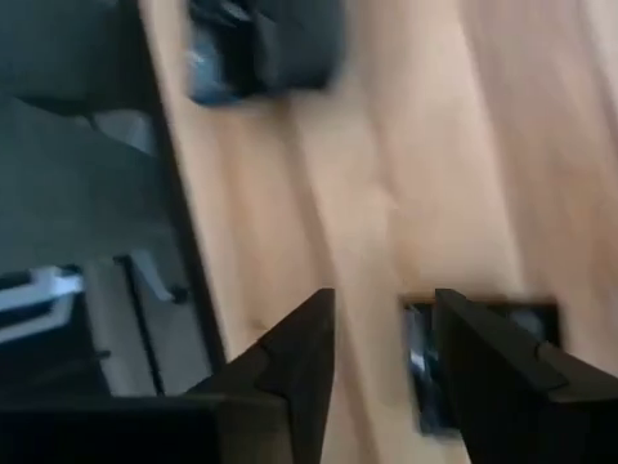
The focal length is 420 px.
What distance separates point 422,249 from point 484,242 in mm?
27

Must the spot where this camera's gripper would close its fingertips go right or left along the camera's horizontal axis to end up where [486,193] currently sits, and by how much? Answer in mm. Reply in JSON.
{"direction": "right", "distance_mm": 49}

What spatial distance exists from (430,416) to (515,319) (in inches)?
2.27

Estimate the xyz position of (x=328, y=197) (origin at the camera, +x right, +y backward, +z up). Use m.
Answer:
(0.010, -0.206, 0.017)

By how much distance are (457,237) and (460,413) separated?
0.098 meters

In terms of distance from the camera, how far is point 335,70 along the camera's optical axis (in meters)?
0.184

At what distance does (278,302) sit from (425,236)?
9.5cm

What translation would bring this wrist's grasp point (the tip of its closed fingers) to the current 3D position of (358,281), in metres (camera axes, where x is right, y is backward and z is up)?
(0.003, -0.095, -0.005)

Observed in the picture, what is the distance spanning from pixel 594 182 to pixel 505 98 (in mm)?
45

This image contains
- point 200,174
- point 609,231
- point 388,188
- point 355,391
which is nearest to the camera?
point 609,231

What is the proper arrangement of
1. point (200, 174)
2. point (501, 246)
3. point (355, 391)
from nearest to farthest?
point (501, 246)
point (355, 391)
point (200, 174)

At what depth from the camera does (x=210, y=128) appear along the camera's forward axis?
24.8 cm

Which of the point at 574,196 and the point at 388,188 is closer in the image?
the point at 574,196

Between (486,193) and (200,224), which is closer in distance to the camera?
(486,193)

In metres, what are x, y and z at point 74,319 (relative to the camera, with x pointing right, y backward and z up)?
(-0.641, -1.210, -0.239)

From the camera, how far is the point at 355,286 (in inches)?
8.03

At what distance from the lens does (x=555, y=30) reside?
0.140 metres

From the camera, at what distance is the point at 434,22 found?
6.48 inches

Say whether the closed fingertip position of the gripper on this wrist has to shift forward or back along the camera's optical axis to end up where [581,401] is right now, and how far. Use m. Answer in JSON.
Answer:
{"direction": "back", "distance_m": 0.060}

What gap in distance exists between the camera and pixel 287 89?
0.178 m

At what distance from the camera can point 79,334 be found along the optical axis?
1.216 meters

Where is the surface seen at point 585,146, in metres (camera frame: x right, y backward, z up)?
(0.098, -0.139, 0.030)

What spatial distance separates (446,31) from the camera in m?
0.162

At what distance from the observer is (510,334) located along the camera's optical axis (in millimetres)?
73

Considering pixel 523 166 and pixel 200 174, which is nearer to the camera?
pixel 523 166

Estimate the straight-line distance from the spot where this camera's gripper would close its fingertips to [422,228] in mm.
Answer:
80

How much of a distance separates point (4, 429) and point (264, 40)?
0.545ft
